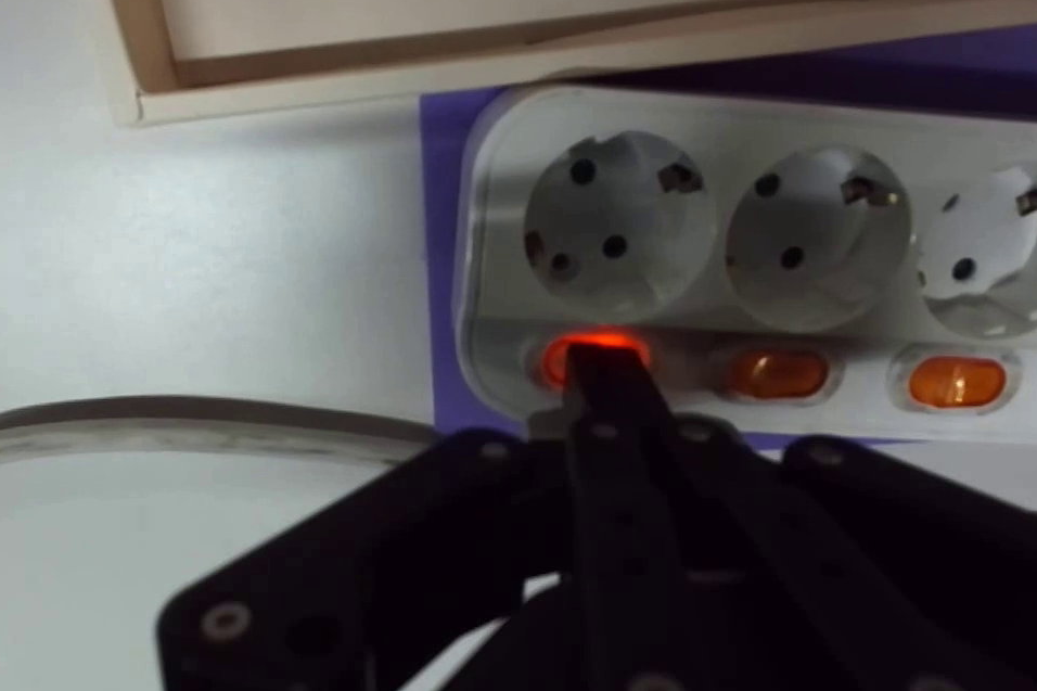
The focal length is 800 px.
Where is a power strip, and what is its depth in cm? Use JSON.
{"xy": [871, 239], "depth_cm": 17.7}
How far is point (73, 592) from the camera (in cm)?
22.6
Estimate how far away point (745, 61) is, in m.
0.188
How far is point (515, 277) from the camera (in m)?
0.168
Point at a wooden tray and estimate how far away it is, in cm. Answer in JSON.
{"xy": [264, 11], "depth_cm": 17.9}
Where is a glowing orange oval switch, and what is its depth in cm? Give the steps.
Location: (958, 383)
Edge pixels: (909, 382), (1006, 382)
Size in pixels = 1006 - 909 = 97 px
Actual size ~ 2.2 cm
Distance from the camera = focal length * actual size / size in pixels = 800 * 2.2 / 97 = 18.1 cm
